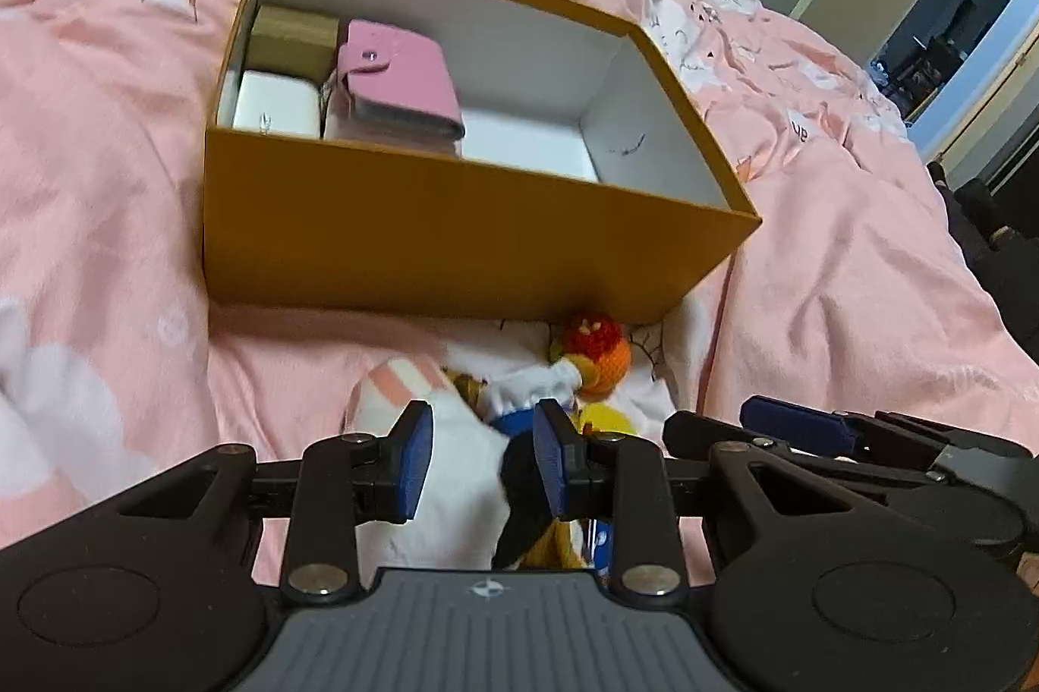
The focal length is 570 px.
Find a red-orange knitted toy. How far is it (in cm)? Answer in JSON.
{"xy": [591, 342], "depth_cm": 31.9}
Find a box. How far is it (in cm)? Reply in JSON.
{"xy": [591, 191], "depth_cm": 25.3}
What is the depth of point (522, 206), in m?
0.253
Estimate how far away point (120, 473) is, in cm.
16.3
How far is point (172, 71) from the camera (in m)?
0.279
